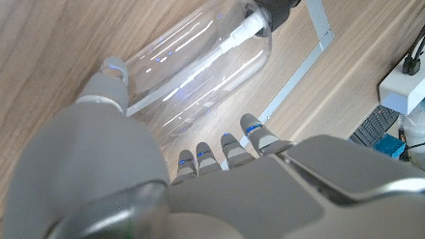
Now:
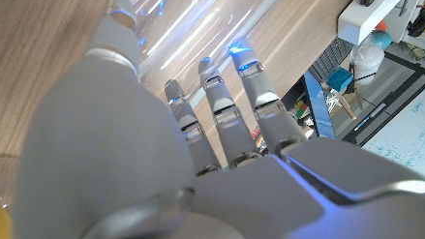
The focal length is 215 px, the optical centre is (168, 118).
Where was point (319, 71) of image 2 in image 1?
[364, 139]
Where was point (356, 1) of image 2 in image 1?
[398, 70]
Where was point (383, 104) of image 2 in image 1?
out of view
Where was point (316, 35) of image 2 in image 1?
[354, 103]
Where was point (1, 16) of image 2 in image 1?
[38, 90]
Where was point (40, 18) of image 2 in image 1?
[72, 91]
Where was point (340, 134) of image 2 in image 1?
hidden
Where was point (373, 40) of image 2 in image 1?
[423, 105]
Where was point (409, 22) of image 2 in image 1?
out of view
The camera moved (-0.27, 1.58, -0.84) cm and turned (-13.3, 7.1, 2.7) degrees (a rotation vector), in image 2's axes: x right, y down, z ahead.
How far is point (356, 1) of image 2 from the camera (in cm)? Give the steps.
In image 1: (398, 70)
Lens distortion: small, but non-square pixels can throw off triangulation
Depth by eye: about 40.3 cm
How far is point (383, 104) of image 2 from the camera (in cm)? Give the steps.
In image 1: out of view, so can't triangulate
Depth by eye: about 153.5 cm
